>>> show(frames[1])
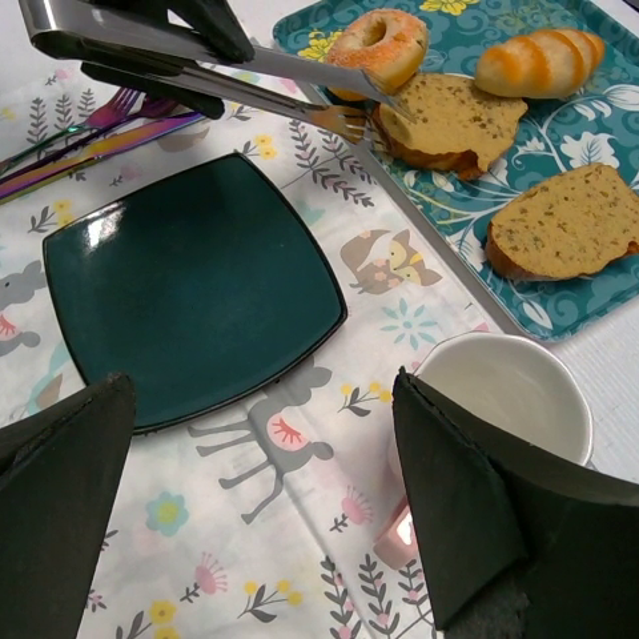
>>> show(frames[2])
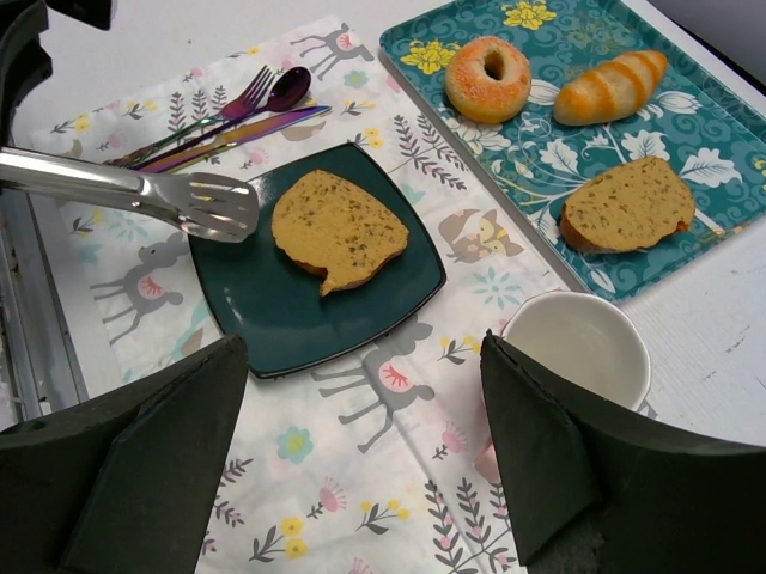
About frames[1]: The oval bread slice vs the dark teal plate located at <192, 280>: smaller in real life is the oval bread slice.
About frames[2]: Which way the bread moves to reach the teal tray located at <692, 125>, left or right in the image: right.
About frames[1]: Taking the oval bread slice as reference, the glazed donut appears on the left side in the photo.
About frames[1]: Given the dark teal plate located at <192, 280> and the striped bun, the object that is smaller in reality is the striped bun.
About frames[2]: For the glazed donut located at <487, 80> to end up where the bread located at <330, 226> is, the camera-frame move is 14.2 centimeters left, 14.8 centimeters down and 6.0 centimeters back.
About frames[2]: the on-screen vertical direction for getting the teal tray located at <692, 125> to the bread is down
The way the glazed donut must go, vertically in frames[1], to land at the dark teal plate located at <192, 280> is down.
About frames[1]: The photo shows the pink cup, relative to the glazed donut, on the right.
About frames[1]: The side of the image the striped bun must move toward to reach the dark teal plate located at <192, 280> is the left.
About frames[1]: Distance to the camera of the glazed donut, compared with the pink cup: farther.
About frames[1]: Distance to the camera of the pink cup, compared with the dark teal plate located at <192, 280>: closer.
